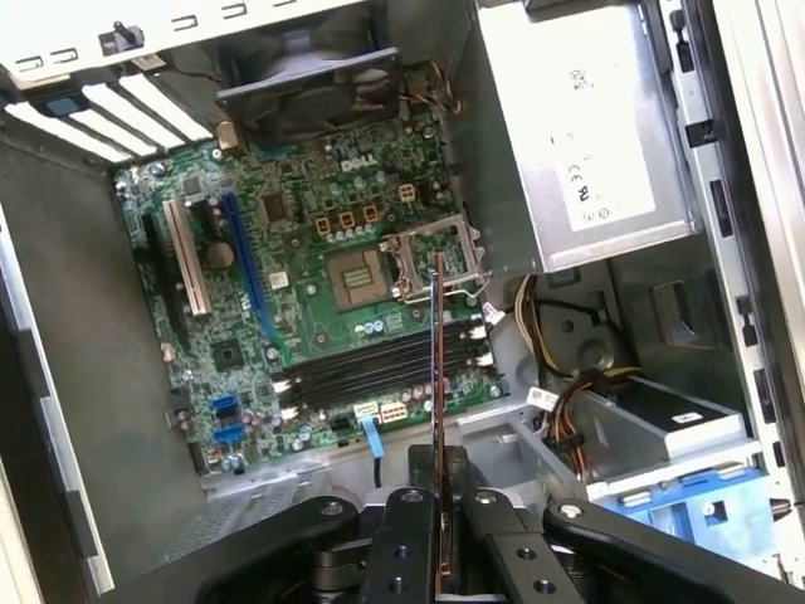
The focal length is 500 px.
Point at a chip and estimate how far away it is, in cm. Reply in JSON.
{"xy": [356, 273], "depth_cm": 37.6}
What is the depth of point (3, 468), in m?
0.220
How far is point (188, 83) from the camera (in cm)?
27.2
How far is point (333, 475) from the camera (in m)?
0.399
